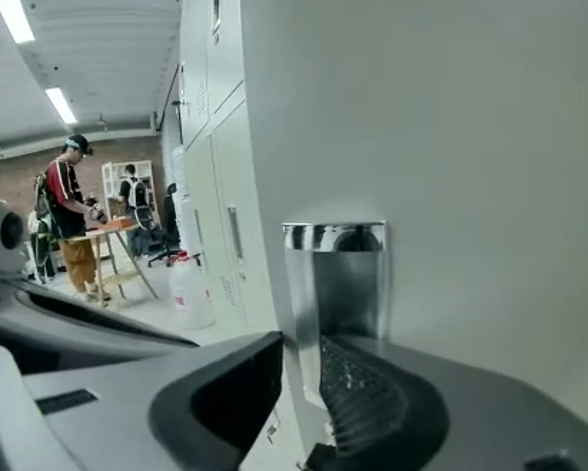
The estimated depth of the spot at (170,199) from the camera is 2.61 m.
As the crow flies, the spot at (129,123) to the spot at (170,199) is 2.45 m.
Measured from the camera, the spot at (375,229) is 0.08 m away.
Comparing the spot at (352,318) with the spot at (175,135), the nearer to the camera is the spot at (352,318).
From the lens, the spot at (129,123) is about 3.34 m away.
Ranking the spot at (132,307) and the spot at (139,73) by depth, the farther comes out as the spot at (139,73).
